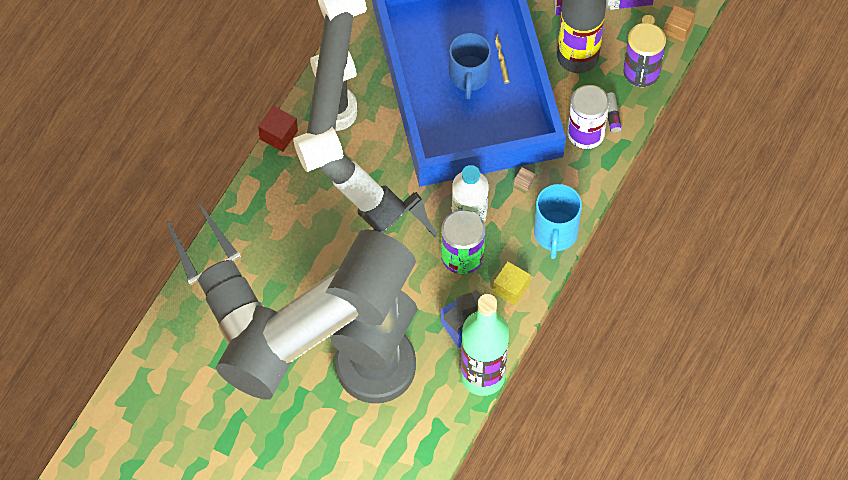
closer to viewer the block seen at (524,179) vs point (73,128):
the block seen at (524,179)
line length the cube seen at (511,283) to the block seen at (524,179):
0.21 m
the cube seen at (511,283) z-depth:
4.23 m
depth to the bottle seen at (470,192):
4.21 m
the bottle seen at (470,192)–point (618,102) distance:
0.38 m
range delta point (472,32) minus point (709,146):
-0.87 m
